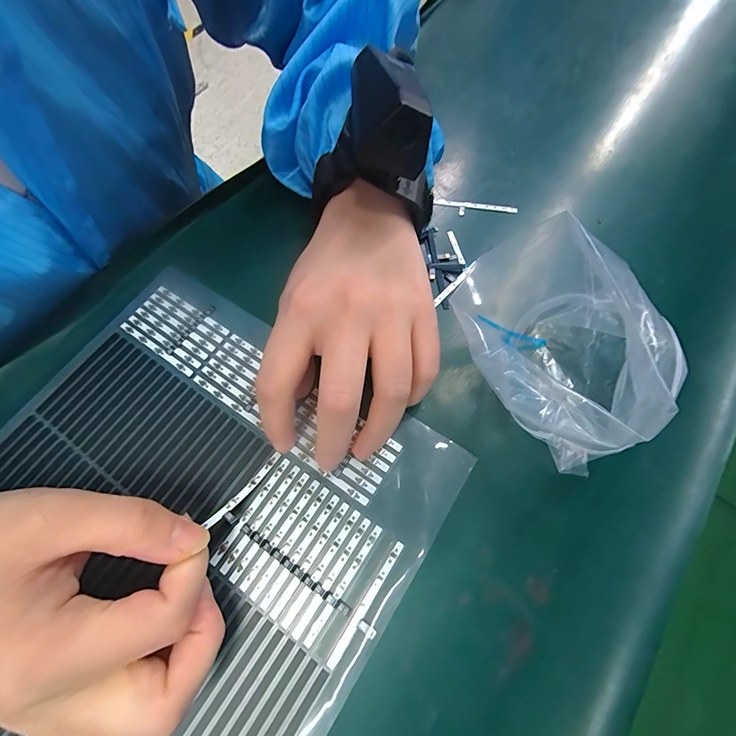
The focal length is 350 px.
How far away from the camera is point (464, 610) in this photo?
166mm

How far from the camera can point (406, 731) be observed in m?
0.15

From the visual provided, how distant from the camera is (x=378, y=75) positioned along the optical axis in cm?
16.4

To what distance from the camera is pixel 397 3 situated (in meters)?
0.20

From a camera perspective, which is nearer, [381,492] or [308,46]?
[381,492]

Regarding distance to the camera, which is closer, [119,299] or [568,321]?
[568,321]

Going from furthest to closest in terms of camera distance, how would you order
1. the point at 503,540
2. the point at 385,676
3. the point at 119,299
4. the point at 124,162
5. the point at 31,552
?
the point at 119,299
the point at 124,162
the point at 503,540
the point at 385,676
the point at 31,552

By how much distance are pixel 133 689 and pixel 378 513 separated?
11.3 cm

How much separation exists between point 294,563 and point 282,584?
0.034ft

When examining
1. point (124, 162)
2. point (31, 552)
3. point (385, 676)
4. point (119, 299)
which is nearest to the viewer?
point (31, 552)

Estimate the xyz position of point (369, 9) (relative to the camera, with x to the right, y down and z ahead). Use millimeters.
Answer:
(1, -202, 199)

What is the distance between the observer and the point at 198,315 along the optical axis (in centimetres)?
22.4

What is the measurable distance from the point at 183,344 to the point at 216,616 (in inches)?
5.76

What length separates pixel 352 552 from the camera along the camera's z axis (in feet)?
0.57

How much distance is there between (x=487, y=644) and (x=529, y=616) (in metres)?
0.02

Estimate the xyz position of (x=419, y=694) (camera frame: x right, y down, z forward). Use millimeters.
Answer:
(23, 143, 155)

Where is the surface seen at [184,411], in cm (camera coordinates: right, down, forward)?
(-10.7, 2.5, 20.5)

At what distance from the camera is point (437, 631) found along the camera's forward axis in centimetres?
16.3

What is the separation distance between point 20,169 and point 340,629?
0.860 feet

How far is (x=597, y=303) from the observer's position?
0.19 meters

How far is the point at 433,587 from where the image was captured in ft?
0.56

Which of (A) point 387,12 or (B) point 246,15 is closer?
(A) point 387,12

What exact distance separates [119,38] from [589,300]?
277 mm
